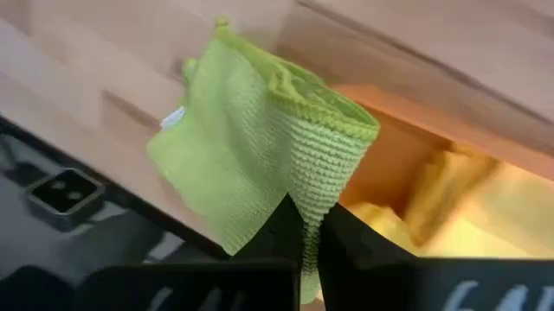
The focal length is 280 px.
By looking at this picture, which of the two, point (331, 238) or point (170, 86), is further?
point (170, 86)

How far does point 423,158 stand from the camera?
0.567 feet

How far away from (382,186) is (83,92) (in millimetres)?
251

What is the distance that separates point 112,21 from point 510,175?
0.274m

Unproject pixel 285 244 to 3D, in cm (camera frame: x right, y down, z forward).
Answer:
(0.1, 2.0, 6.5)

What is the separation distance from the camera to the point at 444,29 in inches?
5.71

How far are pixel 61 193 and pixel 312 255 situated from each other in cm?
25.6

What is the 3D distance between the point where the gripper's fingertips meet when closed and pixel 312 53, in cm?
10.1

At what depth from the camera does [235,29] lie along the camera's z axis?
176mm

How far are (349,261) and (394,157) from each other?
134 millimetres

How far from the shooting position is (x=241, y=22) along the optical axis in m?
0.173

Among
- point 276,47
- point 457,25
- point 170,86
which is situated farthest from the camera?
point 170,86

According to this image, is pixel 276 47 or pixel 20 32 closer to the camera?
pixel 276 47

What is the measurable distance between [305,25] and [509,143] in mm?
136

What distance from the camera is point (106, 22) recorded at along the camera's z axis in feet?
0.656

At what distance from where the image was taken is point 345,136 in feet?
0.266

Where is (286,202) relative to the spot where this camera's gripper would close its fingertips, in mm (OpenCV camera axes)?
(-9, -3, -15)

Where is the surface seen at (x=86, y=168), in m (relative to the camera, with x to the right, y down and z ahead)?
(-0.191, 0.012, 0.272)

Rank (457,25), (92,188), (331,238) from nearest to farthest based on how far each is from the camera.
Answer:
(331,238)
(457,25)
(92,188)

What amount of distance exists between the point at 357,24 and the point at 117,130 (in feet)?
0.688

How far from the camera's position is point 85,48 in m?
0.215

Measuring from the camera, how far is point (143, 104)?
0.222 meters

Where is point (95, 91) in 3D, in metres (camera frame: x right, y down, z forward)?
(-0.153, -0.054, 0.230)

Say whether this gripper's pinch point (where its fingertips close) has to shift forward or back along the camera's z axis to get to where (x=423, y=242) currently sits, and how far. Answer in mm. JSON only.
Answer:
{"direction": "forward", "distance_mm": 58}

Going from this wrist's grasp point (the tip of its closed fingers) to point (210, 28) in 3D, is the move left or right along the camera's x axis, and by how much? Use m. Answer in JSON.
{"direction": "left", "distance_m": 0.056}

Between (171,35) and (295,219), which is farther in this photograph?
(171,35)

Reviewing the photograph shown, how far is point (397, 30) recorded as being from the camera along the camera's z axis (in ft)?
0.496
